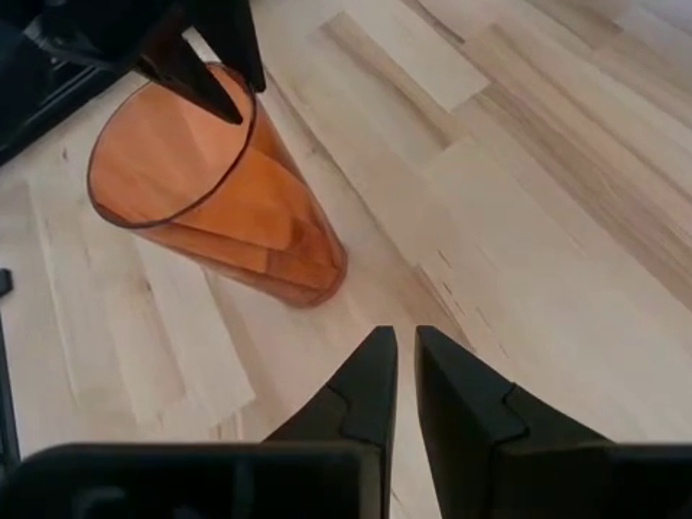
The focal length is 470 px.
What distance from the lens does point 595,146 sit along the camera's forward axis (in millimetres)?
313

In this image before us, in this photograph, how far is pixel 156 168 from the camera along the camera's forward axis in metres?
0.249

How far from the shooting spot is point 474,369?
0.080 m

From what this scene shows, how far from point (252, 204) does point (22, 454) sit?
1.020 feet

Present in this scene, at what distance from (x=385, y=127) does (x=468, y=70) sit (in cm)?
8.3

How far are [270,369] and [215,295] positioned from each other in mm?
80

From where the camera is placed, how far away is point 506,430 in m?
0.061

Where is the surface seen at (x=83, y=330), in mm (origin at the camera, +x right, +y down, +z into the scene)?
(-221, 60, 402)

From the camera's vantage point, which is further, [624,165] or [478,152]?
[478,152]

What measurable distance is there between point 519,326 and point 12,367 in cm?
41.8

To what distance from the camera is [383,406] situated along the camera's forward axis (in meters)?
0.067

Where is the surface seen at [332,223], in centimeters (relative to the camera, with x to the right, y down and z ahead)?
(-0.9, -2.7, 36.0)

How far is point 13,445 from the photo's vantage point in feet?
1.241

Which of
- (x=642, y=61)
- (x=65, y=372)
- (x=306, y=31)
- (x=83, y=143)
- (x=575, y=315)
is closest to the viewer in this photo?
(x=575, y=315)

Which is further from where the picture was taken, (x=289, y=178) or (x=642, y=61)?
(x=642, y=61)

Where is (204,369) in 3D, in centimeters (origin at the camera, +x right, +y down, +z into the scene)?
(-10.3, 8.1, 34.6)

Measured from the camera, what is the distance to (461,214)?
32.6 cm

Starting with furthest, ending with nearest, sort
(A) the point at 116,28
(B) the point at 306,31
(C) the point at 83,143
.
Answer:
(C) the point at 83,143 > (B) the point at 306,31 > (A) the point at 116,28

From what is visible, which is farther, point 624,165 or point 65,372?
point 65,372

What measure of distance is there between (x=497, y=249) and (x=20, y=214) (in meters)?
0.475

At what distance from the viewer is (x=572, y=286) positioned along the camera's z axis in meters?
0.282

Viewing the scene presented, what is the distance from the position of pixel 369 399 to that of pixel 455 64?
1.222 feet

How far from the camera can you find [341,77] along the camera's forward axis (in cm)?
41.9
